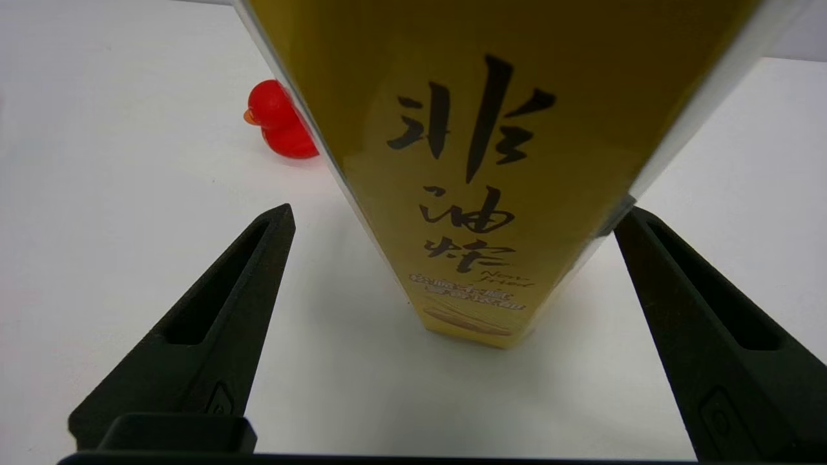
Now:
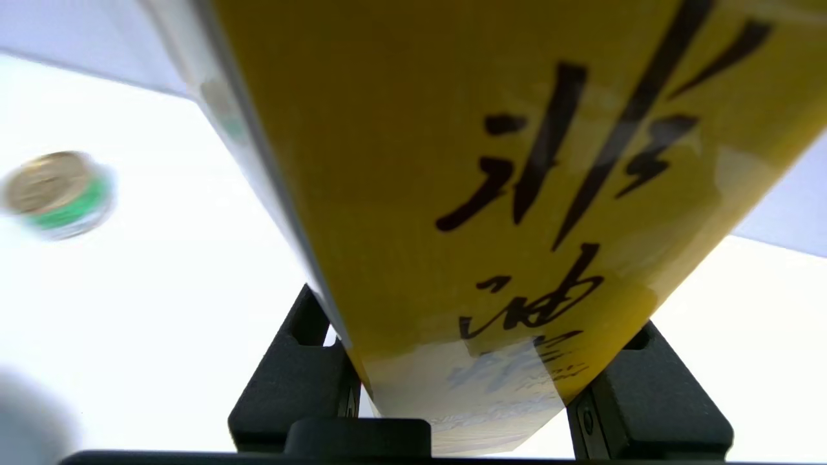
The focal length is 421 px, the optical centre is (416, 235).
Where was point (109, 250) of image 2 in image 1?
out of view
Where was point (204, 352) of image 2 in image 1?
[89, 303]
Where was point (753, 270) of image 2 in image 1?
[804, 99]
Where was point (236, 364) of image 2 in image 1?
[127, 313]
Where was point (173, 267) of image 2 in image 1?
[48, 207]
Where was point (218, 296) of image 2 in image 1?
[101, 234]
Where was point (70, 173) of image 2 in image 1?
out of view
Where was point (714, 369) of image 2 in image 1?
[746, 241]
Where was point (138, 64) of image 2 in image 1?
out of view
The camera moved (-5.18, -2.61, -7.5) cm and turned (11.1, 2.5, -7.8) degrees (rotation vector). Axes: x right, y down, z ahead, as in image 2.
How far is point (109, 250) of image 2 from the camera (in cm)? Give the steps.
Same point in image 1: out of view, so can't triangulate
Depth by eye ≈ 34.2 cm
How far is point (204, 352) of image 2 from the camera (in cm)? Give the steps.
Same point in image 1: (89, 303)
Lens distortion: small
Corrected for the turn = (89, 303) rotated by (-11.1, -2.5, 7.8) degrees = (31, 343)
Shift in x = 31 - 204 = -173 px
Pixels from centre = 31 - 416 = -385 px
Depth = (focal length * move right - pixels from centre * move ahead) / shift = (421 * (-5.18) - (-385) * (-7.5)) / (-173) = (-2180.78 - 2887.5) / (-173) = -5068.28 / (-173) = 29.3 cm
